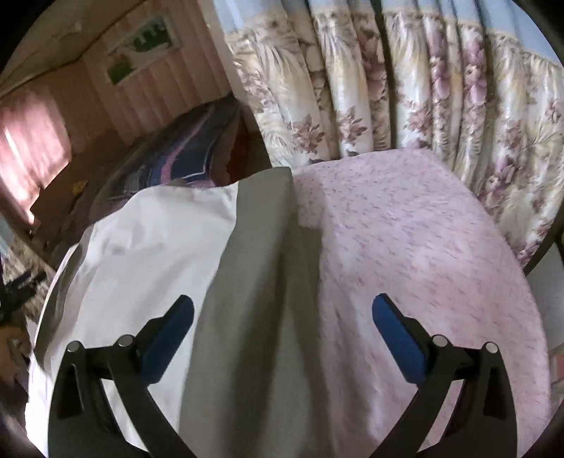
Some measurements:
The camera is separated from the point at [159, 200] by 0.282 m.
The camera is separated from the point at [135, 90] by 2.071 m.
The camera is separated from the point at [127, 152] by 2.099 m.
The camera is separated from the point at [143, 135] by 2.600 m.
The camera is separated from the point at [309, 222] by 0.237 m.
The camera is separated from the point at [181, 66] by 1.993 m.
